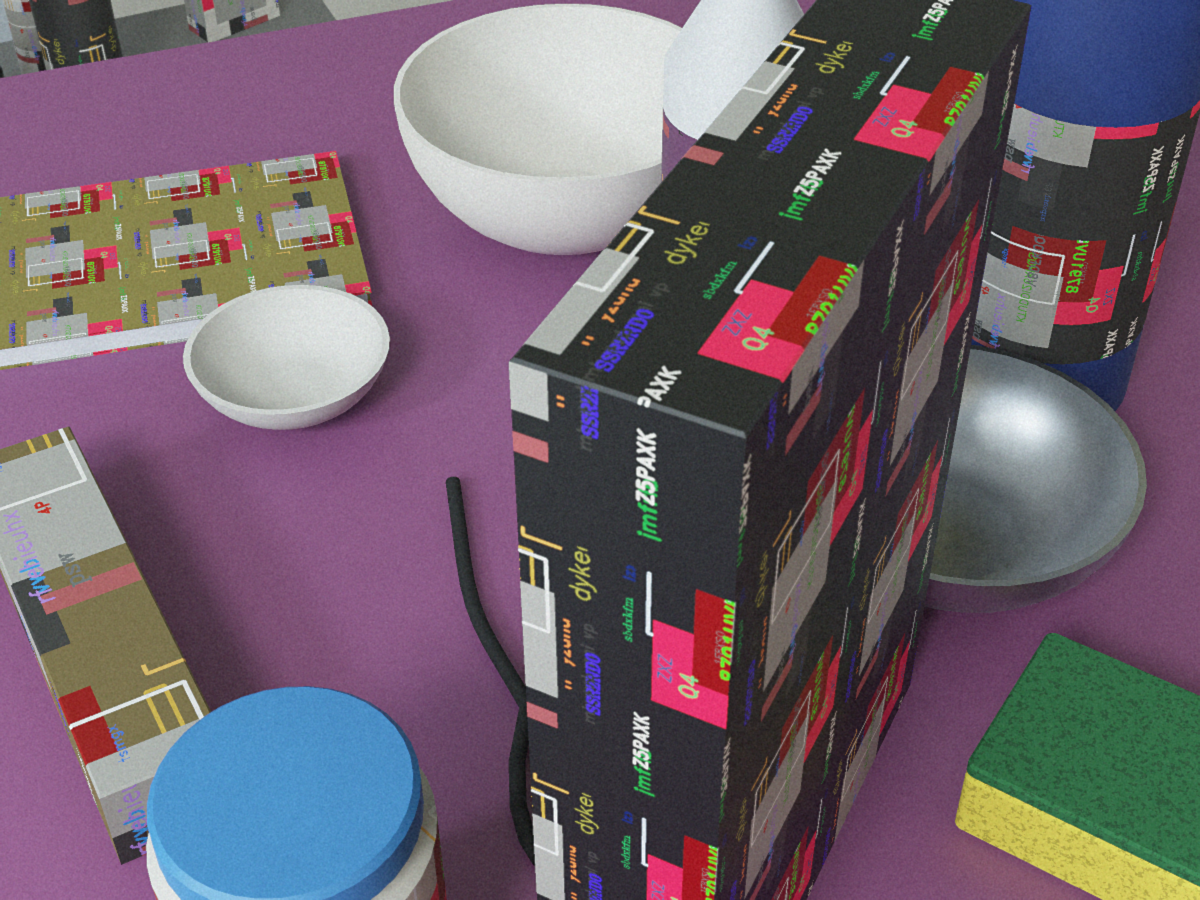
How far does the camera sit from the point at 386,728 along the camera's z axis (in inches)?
19.41

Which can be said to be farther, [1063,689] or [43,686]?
[43,686]

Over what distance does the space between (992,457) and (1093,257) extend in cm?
9.5

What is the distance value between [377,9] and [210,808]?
254.4 centimetres

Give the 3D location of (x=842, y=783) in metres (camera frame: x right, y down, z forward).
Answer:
(0.080, 0.111, 0.577)

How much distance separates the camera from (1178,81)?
64.4 cm

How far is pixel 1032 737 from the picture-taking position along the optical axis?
589 millimetres

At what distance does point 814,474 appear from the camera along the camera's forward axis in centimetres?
40.0

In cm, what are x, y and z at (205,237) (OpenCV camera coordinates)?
(-19.2, -10.3, 84.6)

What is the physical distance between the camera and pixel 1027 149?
0.670 m

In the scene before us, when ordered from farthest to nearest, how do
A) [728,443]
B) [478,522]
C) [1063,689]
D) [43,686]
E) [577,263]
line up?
[577,263] > [478,522] > [43,686] > [1063,689] > [728,443]

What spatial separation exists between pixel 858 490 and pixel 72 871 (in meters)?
0.316

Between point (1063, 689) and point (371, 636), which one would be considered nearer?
point (1063, 689)

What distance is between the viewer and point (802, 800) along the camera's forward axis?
20.38 inches

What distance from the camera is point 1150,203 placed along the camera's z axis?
681mm

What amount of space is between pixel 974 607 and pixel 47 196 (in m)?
0.510

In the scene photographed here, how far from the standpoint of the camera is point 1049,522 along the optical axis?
2.318 ft

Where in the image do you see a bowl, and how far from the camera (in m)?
(540, 121), 0.910 m
